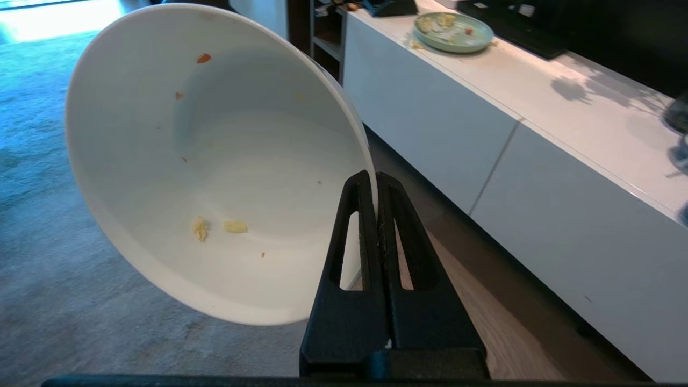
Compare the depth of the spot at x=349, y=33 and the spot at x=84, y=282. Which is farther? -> the spot at x=349, y=33
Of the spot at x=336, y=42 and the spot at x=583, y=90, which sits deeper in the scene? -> the spot at x=336, y=42
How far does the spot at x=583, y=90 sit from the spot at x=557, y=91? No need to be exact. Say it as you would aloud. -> six centimetres
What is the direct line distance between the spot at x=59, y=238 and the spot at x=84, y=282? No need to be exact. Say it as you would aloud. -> seventeen centimetres
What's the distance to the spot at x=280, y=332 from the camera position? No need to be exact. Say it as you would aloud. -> seventy-seven centimetres
